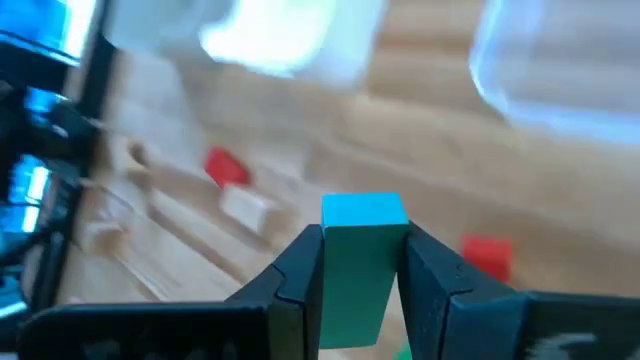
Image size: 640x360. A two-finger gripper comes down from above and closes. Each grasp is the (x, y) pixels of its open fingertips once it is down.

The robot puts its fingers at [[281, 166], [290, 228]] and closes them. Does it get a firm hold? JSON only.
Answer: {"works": false, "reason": "slips"}

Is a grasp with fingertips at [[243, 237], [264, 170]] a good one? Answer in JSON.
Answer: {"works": true}

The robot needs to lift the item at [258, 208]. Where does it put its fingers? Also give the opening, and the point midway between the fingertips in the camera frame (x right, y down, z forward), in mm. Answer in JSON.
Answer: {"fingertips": [[253, 178], [262, 236]], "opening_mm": 64, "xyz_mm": [-74, 27, 348]}

